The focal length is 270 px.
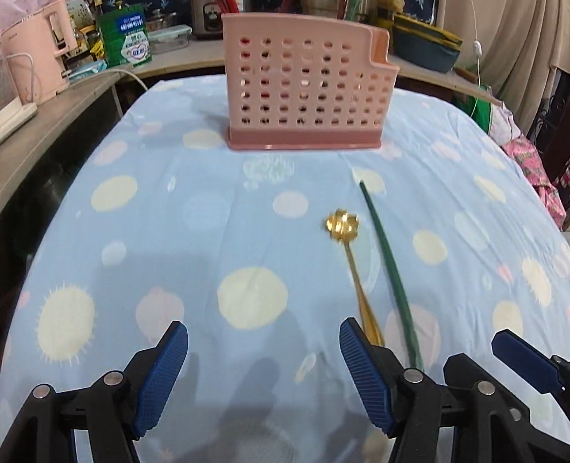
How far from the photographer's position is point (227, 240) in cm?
20.2

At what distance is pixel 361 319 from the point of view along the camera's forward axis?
169 millimetres

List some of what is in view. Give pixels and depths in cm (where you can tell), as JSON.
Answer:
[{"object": "pink perforated utensil holder", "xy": [306, 91], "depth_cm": 24.1}, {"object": "gold flower-bowl spoon", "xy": [351, 268], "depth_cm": 19.5}, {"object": "pink kettle", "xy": [40, 61]}, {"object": "light blue dotted cloth", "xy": [217, 238], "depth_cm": 20.3}, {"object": "green chopstick", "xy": [386, 268], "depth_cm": 19.7}]

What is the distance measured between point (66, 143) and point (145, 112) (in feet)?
0.91

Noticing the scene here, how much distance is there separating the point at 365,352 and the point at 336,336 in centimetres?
7.5

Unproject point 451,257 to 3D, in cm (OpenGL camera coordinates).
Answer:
(14.7, -2.0, -20.7)

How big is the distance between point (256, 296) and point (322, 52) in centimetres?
21.9

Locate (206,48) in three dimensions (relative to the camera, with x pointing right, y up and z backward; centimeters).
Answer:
(-20.5, 51.9, -61.4)

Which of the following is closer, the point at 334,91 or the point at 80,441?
the point at 80,441

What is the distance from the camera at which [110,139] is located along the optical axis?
29.7cm

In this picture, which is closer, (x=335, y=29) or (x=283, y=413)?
(x=283, y=413)

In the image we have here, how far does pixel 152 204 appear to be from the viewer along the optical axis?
222mm

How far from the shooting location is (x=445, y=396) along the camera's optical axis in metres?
0.07

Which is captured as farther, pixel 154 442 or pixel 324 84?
pixel 324 84

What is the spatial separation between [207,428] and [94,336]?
0.326 feet

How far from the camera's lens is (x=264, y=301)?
0.17m

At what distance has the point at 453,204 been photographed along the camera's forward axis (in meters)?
0.25

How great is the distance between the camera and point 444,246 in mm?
214
